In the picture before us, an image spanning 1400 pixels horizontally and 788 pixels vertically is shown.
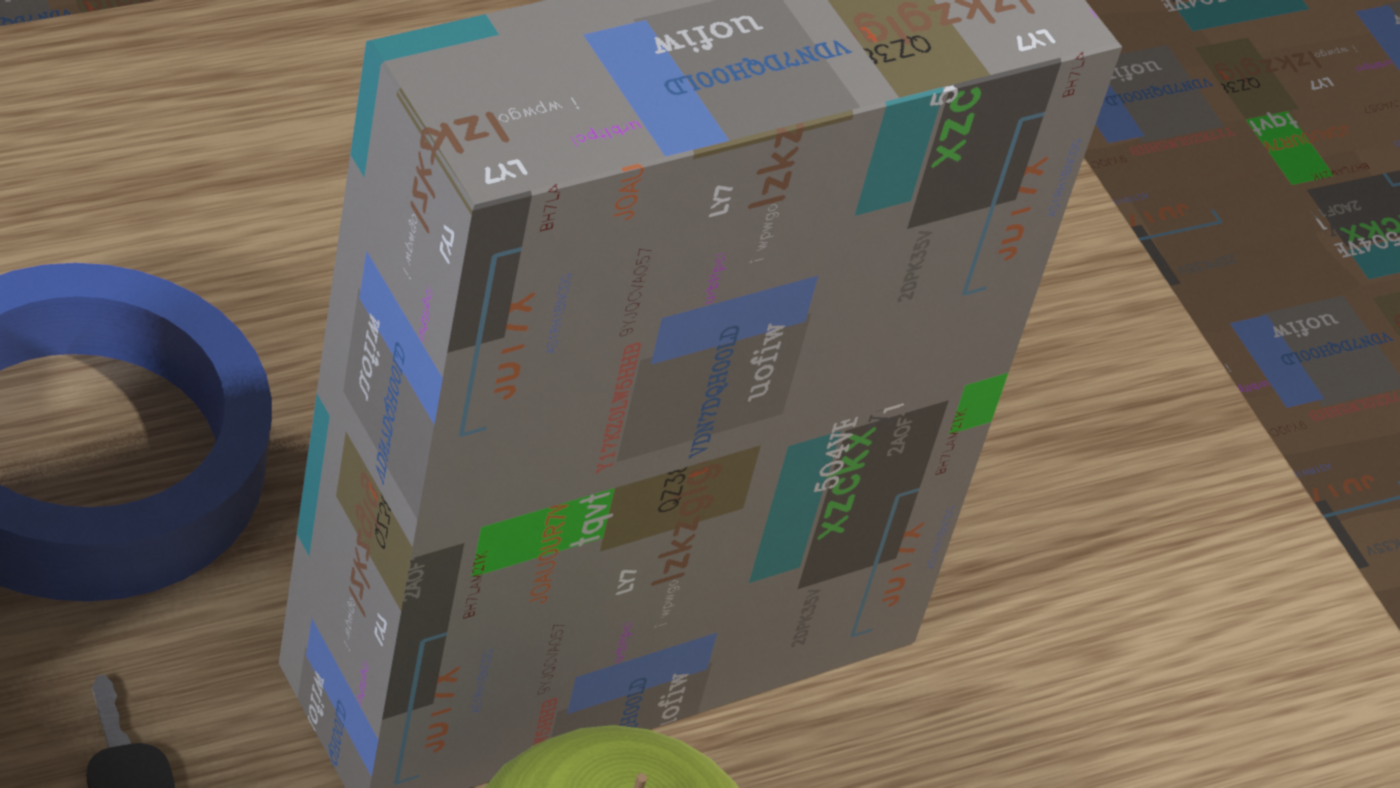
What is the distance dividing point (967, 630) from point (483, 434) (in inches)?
8.95

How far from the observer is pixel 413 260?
32.09 inches

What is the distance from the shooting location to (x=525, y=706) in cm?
94.0

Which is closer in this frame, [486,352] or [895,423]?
[486,352]

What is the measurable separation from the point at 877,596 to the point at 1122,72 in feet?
4.007

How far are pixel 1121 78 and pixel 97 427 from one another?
123.3 cm

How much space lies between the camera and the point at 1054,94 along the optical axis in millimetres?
850

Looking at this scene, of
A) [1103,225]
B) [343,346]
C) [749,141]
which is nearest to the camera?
[749,141]

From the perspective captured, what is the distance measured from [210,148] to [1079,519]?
11.11 inches

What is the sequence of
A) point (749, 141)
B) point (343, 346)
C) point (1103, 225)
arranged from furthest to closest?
point (1103, 225) → point (343, 346) → point (749, 141)

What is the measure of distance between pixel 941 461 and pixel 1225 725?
13.0cm

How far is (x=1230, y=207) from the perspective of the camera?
2103mm

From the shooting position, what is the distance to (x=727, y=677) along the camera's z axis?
38.56 inches

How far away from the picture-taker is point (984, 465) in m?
1.065

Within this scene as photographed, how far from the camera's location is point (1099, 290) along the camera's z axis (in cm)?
112.2

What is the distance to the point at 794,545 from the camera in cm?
94.5

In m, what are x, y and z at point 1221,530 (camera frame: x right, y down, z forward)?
(0.152, 0.040, 1.064)

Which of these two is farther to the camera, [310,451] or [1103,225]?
[1103,225]

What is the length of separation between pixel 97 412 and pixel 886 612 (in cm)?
22.7

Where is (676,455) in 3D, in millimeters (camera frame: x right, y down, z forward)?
(-6, 15, 887)

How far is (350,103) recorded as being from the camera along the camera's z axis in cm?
112.0

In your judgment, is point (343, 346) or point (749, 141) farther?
point (343, 346)

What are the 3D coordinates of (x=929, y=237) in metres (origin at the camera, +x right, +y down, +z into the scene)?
(0.055, -0.037, 0.870)
